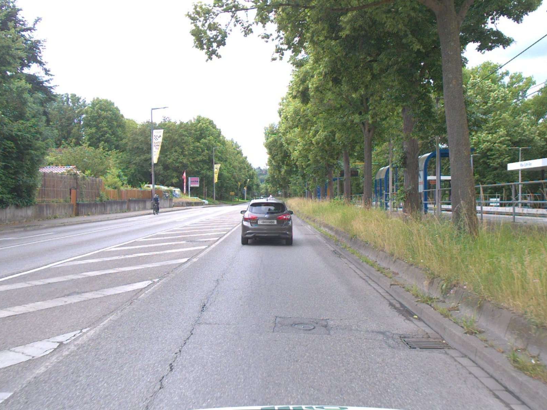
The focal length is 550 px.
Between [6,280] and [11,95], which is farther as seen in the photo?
[11,95]

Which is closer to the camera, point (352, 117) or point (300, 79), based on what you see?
point (300, 79)

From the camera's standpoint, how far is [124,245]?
56.6 feet

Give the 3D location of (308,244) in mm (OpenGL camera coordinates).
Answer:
(1235, -1307, -19200)

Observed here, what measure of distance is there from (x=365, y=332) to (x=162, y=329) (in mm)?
2378

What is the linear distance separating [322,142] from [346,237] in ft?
44.3

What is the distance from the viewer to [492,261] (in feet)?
23.1

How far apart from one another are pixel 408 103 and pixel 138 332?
1292cm

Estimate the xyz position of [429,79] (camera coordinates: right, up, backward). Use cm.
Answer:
(472, 362, -1662)

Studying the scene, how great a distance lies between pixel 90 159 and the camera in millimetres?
54124

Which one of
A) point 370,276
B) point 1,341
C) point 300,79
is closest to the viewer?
point 1,341

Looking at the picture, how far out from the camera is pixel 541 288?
5.34 metres

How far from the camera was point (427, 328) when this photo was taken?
22.0ft

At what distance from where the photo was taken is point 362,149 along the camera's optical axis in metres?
32.6

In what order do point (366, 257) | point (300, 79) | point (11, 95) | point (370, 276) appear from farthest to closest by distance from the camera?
point (11, 95)
point (300, 79)
point (366, 257)
point (370, 276)

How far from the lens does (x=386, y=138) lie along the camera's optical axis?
27.3 meters

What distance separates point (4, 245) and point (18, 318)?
1167 centimetres

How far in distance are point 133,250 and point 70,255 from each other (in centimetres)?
201

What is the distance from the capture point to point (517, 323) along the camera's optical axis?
5.65 metres

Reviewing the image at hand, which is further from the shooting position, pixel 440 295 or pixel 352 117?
pixel 352 117

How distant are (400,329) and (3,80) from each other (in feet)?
77.1

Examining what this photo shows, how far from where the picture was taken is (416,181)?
2318 centimetres

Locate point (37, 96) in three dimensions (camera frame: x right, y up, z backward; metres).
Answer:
(-13.41, 5.89, -31.37)
